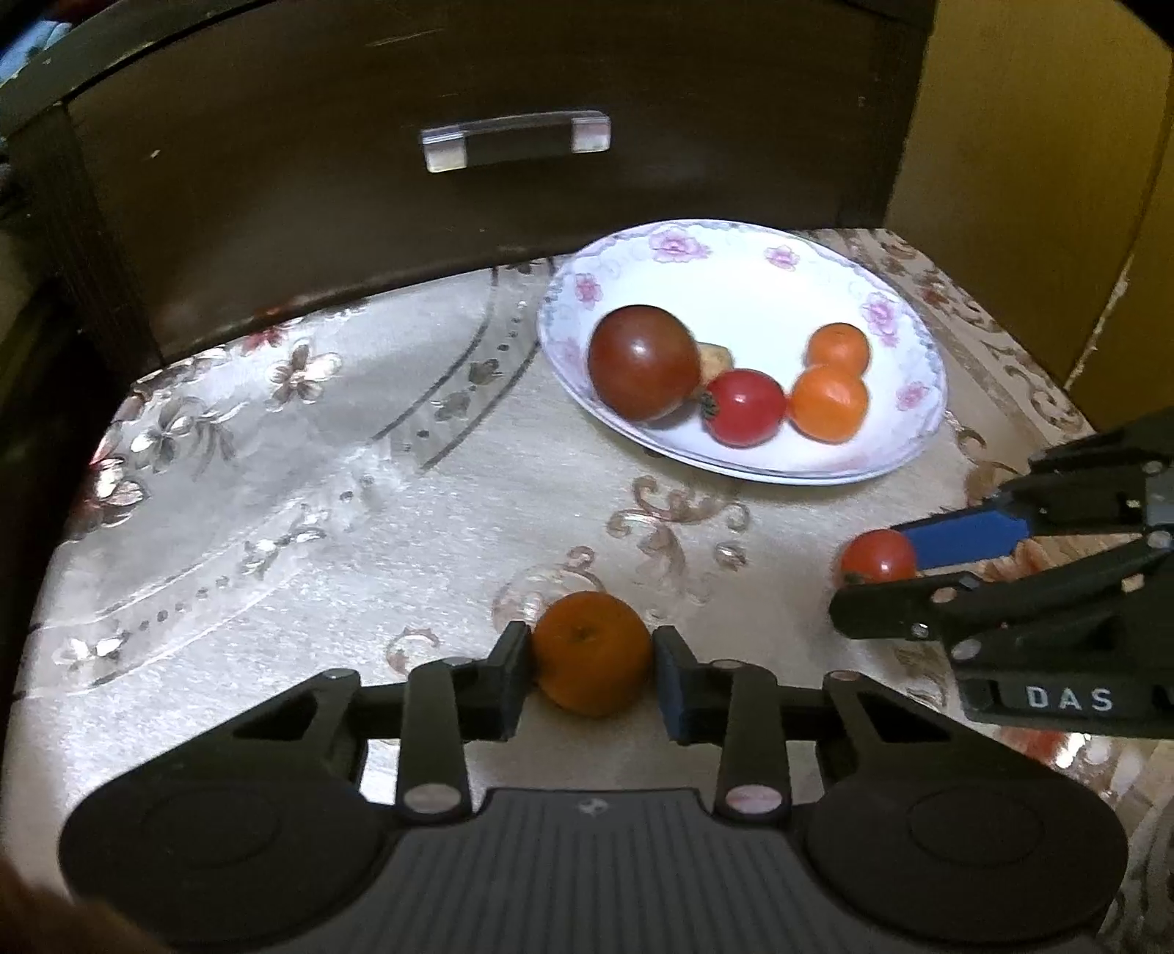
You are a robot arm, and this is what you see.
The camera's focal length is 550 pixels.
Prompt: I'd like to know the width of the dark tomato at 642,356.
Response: Approximately 0.039 m.

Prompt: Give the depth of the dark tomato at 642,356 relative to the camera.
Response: Approximately 0.178 m.

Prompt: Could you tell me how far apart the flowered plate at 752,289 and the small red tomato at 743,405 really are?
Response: Approximately 0.112 m.

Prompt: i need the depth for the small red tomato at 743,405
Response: Approximately 0.190 m.

